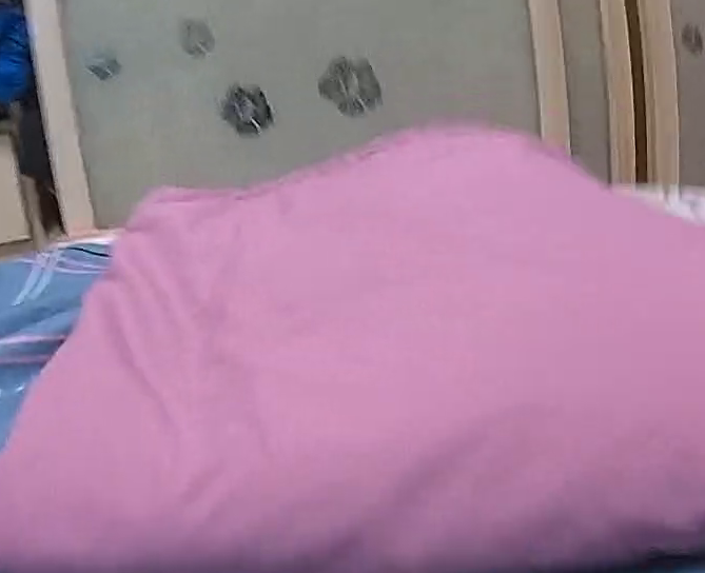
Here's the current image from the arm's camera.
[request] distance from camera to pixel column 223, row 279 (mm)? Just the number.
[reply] 316
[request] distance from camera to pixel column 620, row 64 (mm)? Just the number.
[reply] 1032
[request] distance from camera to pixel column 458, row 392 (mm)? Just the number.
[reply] 226
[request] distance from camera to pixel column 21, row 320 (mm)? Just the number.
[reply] 466
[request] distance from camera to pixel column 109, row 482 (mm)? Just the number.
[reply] 199
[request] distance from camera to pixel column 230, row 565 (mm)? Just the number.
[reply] 191
